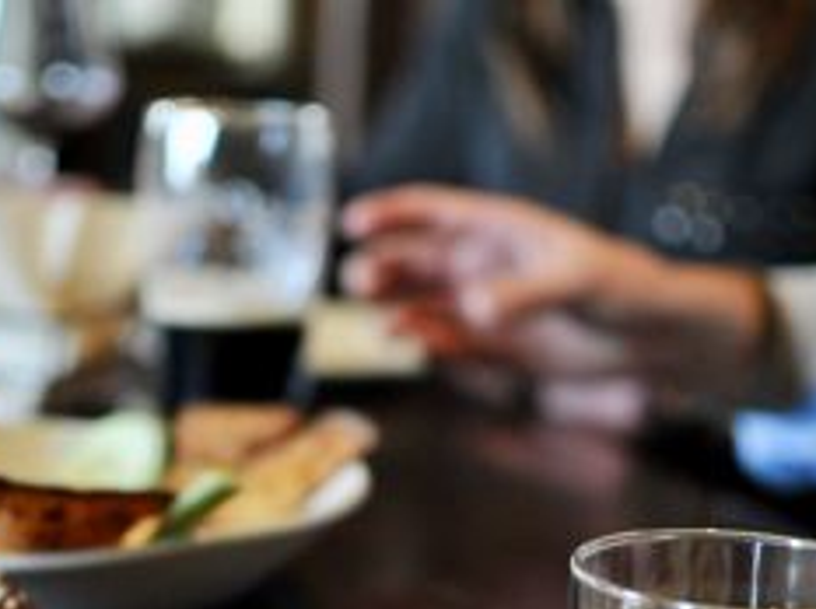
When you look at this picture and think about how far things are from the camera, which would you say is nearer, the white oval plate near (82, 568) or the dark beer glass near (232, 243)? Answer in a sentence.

Out of the white oval plate near (82, 568) and the dark beer glass near (232, 243), closest to the camera is the white oval plate.

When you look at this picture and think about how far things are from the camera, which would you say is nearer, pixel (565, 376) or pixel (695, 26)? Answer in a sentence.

Out of pixel (565, 376) and pixel (695, 26), closest to the camera is pixel (565, 376).

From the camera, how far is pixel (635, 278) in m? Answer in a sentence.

The estimated depth of pixel (635, 278) from the camera is 1.5 m.

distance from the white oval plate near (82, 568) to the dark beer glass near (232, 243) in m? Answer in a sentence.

Between the white oval plate near (82, 568) and the dark beer glass near (232, 243), the distance is 0.4 m.

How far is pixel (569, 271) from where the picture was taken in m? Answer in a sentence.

Seen from the camera, pixel (569, 271) lies at a depth of 1.4 m.

